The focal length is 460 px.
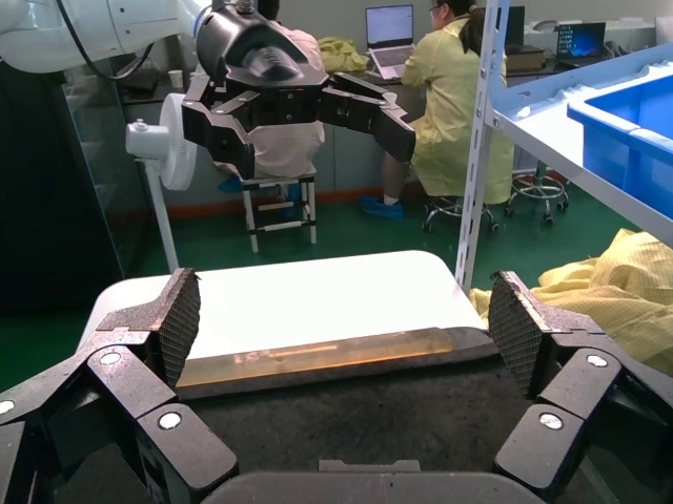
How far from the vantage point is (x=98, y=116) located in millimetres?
1899

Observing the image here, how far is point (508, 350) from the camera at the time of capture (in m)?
0.138

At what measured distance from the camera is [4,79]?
1.428 metres

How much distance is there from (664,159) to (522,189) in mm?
2602

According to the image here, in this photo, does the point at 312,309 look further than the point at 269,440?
Yes

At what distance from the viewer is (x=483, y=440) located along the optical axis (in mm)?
484

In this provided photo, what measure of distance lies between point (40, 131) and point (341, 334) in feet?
4.771

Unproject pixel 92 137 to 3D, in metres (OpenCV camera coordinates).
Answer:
(-0.976, -0.460, 1.790)

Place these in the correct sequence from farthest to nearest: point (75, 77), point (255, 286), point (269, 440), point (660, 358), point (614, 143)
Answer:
point (75, 77) → point (255, 286) → point (660, 358) → point (269, 440) → point (614, 143)

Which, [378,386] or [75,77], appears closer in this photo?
[378,386]

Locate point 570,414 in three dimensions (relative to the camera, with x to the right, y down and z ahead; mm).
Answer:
(43, 30, 85)

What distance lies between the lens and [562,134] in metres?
0.534

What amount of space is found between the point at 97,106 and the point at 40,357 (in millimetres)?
1063

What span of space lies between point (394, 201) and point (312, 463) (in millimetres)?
2292

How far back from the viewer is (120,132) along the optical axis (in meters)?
2.205

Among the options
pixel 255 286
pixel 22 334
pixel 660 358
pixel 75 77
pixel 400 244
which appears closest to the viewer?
pixel 660 358

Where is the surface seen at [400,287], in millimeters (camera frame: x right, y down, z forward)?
(101, 57, 742)

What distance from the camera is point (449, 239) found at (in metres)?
2.516

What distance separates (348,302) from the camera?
70.3 centimetres

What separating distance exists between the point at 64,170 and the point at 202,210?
1.138 metres

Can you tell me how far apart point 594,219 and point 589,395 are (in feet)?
9.909

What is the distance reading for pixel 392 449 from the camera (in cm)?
47.4

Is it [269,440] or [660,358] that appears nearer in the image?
[269,440]
